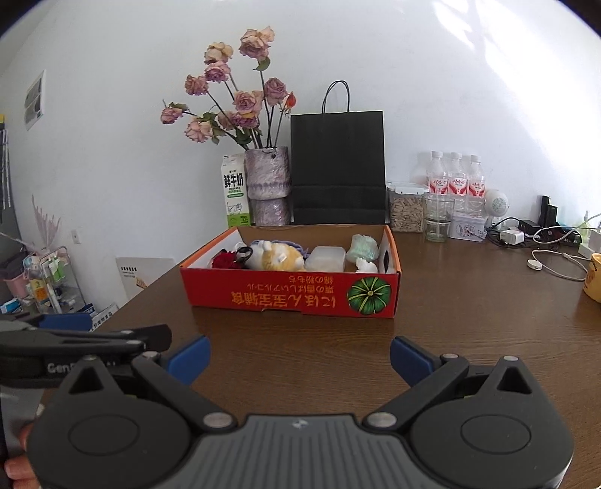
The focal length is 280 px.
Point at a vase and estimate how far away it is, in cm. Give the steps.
Location: (268, 167)
Edge pixels: (246, 175), (290, 172)
Span in the image = √((290 − 246)² + (175 − 172)²) = 44 px
Physical span ≈ 12.6 cm
Distance = focal length × physical span ÷ span in the image = 280 × 12.6 ÷ 44 = 80.2 cm
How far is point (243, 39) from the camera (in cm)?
43.4
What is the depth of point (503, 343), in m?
0.295
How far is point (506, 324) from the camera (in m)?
0.327
